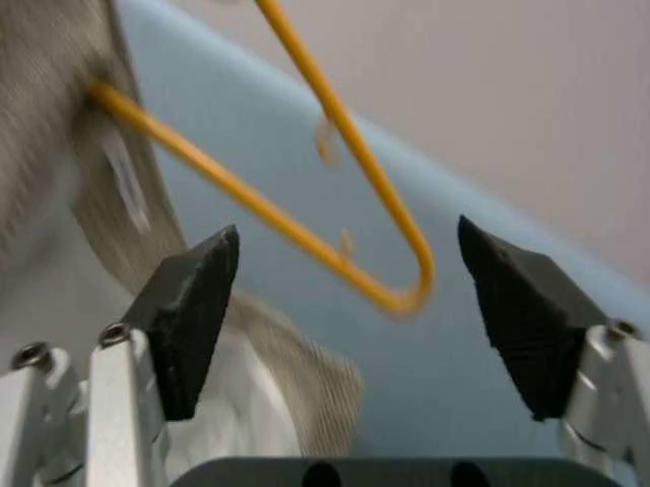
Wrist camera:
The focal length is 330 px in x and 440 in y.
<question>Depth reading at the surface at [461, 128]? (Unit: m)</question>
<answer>0.612</answer>
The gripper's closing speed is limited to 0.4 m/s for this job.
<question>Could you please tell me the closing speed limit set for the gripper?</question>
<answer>The gripper's closing speed limit is 0.4 m/s.</answer>
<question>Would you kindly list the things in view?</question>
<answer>In view are a bent yellow-orange rod, beige and white fabric, a light blue surface, a pale background and a gripper's two fingers.</answer>
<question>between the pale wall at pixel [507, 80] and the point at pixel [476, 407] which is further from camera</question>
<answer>pale wall</answer>
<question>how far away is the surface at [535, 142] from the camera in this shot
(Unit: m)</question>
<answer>0.558</answer>
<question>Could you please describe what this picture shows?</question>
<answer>A gripper with two dark-padded fingers is open around the corner of a bent yellow-orange hanger-like rod, with beige and white fabric at the left and a light blue surface behind.</answer>
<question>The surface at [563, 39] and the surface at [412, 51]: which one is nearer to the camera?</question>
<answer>surface at [563, 39]</answer>
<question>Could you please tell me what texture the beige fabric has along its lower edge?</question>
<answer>Fine ribbed lines</answer>
